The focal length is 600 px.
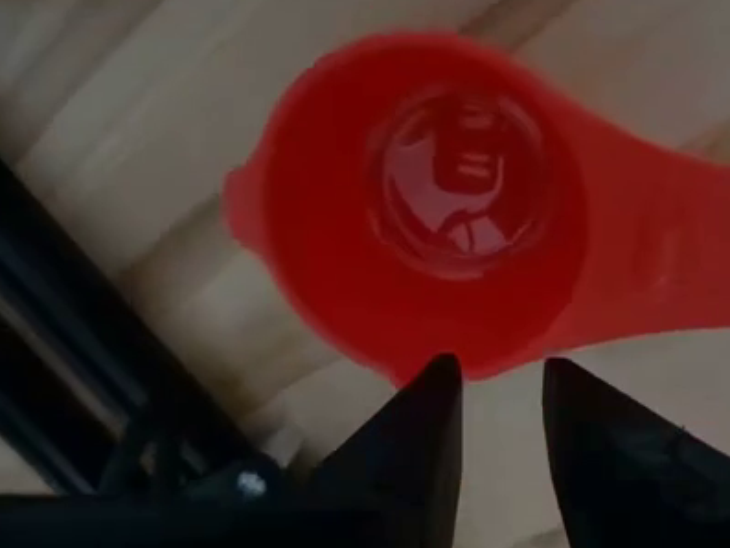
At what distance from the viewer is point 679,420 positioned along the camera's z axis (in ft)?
0.555

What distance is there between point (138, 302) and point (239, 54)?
10.0cm

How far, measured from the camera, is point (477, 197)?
158 millimetres

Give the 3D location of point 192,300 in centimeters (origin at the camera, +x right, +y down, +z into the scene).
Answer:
(-5.9, 0.9, 22.0)

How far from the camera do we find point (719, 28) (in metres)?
0.129

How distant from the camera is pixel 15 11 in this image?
0.200 metres

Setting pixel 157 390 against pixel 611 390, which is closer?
pixel 611 390

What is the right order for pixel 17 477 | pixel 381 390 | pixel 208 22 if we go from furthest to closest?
pixel 17 477
pixel 381 390
pixel 208 22

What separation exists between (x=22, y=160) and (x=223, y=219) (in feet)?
0.249

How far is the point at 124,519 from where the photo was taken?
1.45 inches

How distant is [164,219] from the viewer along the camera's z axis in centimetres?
21.1

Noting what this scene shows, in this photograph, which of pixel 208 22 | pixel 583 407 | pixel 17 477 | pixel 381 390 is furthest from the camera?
pixel 17 477

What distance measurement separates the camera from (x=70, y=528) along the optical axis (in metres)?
0.037

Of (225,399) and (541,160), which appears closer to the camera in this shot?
(541,160)

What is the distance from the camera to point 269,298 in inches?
8.17

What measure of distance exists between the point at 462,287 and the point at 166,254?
0.359 ft

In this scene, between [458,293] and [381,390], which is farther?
[381,390]

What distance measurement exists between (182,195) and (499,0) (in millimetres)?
116

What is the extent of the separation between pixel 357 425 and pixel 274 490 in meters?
0.034

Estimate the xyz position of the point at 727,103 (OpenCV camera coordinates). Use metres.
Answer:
(0.088, -0.042, 0.134)

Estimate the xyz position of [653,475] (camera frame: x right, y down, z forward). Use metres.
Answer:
(0.031, 0.022, 0.060)

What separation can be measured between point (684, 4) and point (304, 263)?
0.110 m

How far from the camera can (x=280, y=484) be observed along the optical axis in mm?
205
